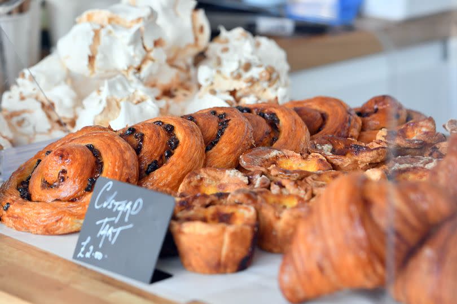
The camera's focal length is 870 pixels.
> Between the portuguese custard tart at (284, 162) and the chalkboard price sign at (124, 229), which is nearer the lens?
the chalkboard price sign
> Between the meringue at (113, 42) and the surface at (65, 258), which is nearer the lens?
the surface at (65, 258)
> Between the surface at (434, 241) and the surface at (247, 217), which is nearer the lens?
the surface at (434, 241)
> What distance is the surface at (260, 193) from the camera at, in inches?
around 25.8 in
